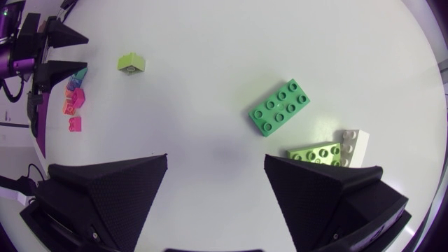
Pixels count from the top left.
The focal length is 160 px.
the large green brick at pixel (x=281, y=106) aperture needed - 32 millimetres.
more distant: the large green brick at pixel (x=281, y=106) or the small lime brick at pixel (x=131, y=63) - The small lime brick.
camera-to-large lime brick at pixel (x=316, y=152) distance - 140 millimetres.
